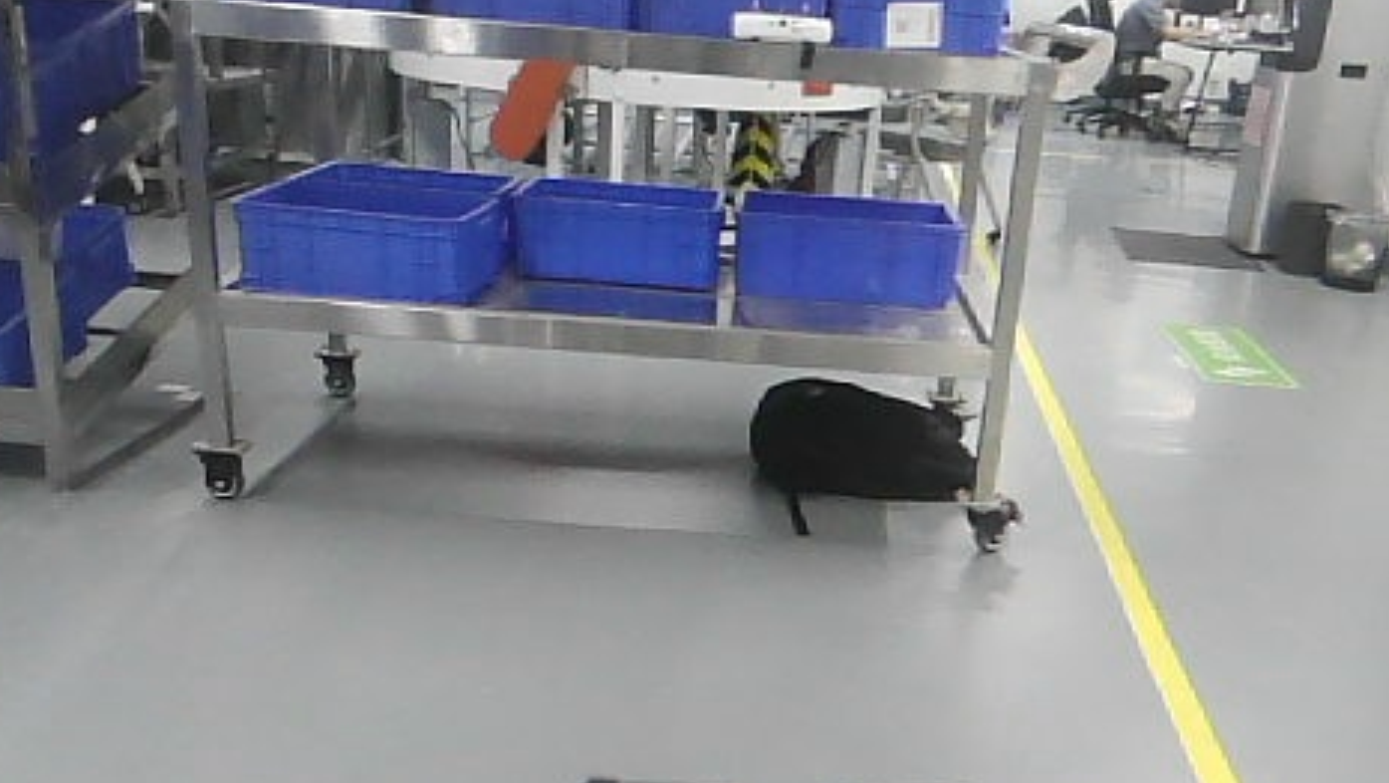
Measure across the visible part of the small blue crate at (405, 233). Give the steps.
True span ≈ 48.0 cm
Edges: (239, 226), (507, 238)
Apparent span = sqrt((507 - 239)^2 + (238 - 226)^2) = 268 px
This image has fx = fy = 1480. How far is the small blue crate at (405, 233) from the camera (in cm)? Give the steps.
Depth = focal length * true span / apparent span = 1480 * 48.0 / 268 = 265.1 cm
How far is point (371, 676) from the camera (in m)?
2.077
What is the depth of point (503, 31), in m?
2.385
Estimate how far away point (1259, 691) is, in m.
2.244
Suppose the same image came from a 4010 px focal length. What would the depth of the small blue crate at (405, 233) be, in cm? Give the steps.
Depth = focal length * true span / apparent span = 4010 * 48.0 / 268 = 718.2 cm
